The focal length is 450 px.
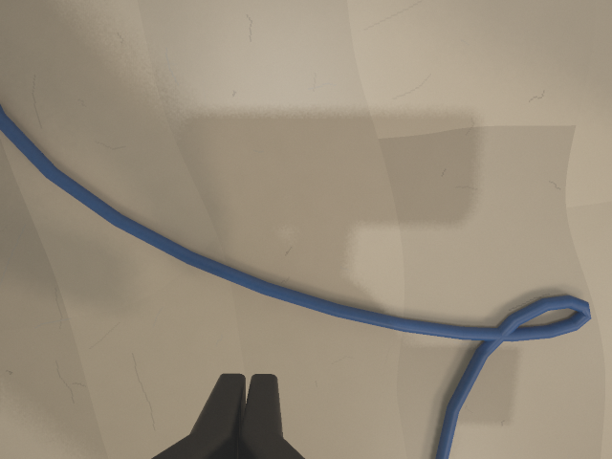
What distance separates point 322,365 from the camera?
129 mm

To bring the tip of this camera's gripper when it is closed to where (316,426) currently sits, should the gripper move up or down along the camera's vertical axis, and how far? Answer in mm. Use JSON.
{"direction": "down", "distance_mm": 19}

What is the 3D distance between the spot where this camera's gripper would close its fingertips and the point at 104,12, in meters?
0.099

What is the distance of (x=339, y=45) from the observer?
0.366 feet

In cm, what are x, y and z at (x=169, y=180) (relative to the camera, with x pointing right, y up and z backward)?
(-3.5, 1.3, -11.8)

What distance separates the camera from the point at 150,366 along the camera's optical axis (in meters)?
0.129

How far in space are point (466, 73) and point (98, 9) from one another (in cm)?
9.1

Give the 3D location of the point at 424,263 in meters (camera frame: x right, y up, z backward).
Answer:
(0.032, -0.009, -0.123)

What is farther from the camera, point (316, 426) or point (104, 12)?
point (316, 426)

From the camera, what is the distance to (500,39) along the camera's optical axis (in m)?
0.111

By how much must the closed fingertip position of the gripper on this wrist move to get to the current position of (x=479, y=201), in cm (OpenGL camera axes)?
(5.8, 4.6, -2.1)

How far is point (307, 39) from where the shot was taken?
0.365 feet

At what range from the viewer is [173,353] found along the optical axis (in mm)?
128

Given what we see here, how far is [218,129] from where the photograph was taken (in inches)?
4.55

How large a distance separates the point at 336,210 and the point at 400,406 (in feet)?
0.200

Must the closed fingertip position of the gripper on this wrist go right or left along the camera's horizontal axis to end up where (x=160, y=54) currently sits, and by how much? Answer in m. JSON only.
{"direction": "left", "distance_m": 0.023}

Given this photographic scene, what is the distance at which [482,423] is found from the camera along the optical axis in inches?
5.24

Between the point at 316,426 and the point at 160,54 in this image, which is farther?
the point at 316,426

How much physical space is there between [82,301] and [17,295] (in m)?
0.018

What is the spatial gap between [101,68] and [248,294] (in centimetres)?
6.8

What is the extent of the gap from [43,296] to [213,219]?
0.172 ft

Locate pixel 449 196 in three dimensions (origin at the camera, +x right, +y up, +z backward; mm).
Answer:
(38, 9, -119)

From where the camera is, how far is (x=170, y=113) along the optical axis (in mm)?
115

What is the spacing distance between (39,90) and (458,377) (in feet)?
0.445
